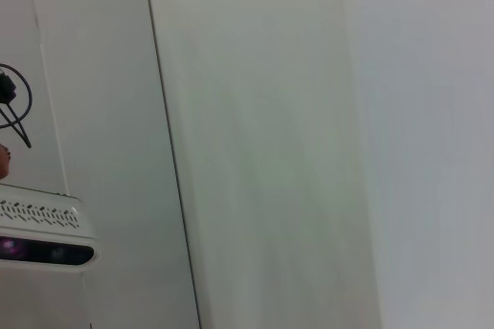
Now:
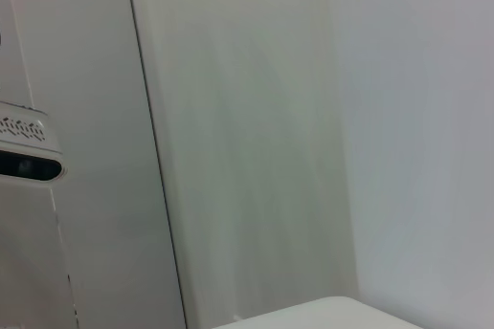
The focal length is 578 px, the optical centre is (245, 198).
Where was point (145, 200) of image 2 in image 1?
[169, 252]
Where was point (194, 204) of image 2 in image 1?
[217, 257]
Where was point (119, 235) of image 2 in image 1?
[142, 287]
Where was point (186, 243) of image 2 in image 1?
[208, 296]
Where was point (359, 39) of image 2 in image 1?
[383, 112]
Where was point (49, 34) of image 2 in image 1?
[79, 92]
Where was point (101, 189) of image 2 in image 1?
[125, 241]
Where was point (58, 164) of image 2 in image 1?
[91, 249]
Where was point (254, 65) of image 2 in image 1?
[278, 125]
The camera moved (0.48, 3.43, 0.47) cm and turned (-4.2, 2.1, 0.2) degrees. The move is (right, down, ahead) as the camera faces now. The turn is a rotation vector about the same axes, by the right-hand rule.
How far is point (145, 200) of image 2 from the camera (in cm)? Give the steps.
Match in image 1: (169, 252)
Lens distortion: small
With the camera's turn undone = (169, 252) rotated by (4.2, -2.1, -0.2) degrees = (148, 210)
Shift in y = 210 − 200 = 10 px
Pixels from centre = 210 − 198 = 12 px
Depth = (focal length × move down − pixels from centre × move ahead) / shift = (578 × 3.43 − 12 × 0.47) / 10 = (1982.54 − 5.64) / 10 = 1976.9 / 10 = 197.7 cm
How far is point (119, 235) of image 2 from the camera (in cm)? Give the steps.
Match in image 1: (142, 287)
Lens distortion: small
With the camera's turn undone = (142, 287) rotated by (4.2, -2.1, -0.2) degrees = (121, 245)
Shift in y = 245 − 235 = 10 px
Pixels from centre = 245 − 198 = 47 px
Depth = (focal length × move down − pixels from centre × move ahead) / shift = (578 × 3.43 − 47 × 0.47) / 10 = (1982.54 − 22.09) / 10 = 1960.45 / 10 = 196.0 cm
